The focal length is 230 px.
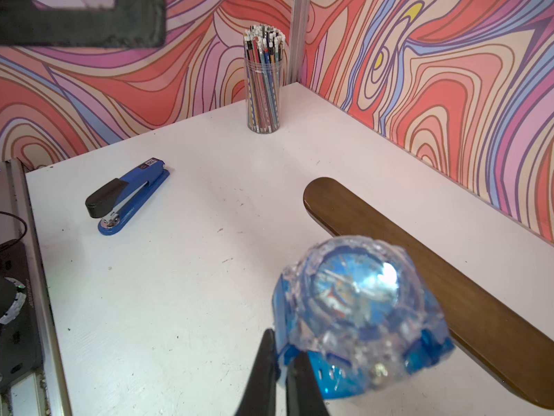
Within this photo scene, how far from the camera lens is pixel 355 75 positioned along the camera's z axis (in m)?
0.632

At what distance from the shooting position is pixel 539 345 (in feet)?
0.547

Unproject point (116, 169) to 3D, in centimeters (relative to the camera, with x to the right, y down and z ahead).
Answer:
(-32.2, -7.3, 47.9)

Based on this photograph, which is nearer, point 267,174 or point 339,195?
point 339,195

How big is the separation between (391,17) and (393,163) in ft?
0.992

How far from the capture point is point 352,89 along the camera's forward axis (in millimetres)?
655

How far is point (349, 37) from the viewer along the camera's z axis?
0.601 meters

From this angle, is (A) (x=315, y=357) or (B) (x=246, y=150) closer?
(A) (x=315, y=357)

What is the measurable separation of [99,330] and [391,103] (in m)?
0.710

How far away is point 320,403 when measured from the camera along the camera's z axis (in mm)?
59

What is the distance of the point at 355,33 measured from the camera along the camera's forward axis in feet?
1.921

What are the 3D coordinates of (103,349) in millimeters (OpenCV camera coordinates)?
(-212, 162, 293)

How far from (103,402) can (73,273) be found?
176 millimetres

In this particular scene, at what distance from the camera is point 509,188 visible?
0.465m

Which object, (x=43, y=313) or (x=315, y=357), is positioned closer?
(x=315, y=357)

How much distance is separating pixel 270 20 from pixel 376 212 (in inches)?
25.27

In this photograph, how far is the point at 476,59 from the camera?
1.413 ft

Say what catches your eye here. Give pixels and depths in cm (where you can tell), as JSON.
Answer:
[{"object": "watch", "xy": [356, 299]}, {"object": "blue stapler", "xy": [126, 196], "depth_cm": 39.6}]
